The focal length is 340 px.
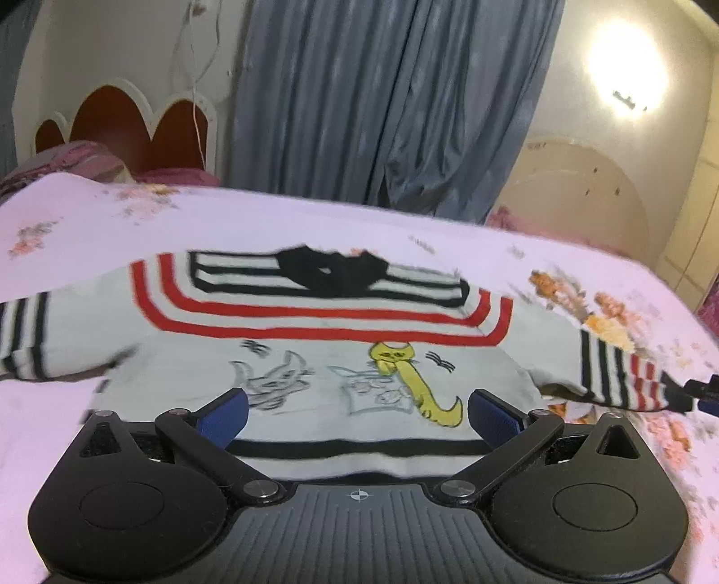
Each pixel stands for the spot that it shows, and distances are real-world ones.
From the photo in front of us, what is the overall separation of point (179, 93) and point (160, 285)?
1611 millimetres

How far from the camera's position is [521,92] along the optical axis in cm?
128.1

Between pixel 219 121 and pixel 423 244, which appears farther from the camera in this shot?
pixel 219 121

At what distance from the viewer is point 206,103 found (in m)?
1.348

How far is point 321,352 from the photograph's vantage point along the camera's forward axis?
0.333 m

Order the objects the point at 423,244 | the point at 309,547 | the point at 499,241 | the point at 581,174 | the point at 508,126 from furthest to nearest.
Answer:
the point at 581,174 → the point at 508,126 → the point at 499,241 → the point at 423,244 → the point at 309,547

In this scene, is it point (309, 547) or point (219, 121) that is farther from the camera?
point (219, 121)

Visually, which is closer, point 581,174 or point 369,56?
point 369,56

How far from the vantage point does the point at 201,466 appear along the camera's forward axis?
68mm

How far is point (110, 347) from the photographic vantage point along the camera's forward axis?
259mm

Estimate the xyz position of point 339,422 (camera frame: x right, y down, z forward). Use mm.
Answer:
(-17, 92, 268)

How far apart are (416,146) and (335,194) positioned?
487 mm

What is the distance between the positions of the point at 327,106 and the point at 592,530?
5.544ft

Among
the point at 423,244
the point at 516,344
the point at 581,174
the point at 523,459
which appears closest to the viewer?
the point at 523,459

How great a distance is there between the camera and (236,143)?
1453 mm

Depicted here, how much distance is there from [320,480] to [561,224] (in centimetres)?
216.4

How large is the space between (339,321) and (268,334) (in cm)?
8.2

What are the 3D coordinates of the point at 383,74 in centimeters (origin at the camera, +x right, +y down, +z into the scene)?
(11.2, -112.7, 131.6)

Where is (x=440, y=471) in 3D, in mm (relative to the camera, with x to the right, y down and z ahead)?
(64, 128, 241)

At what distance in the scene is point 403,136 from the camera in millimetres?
1476

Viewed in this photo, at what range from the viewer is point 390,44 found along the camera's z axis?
1.221 metres

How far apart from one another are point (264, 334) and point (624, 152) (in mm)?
2461

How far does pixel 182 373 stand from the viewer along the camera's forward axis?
270 mm
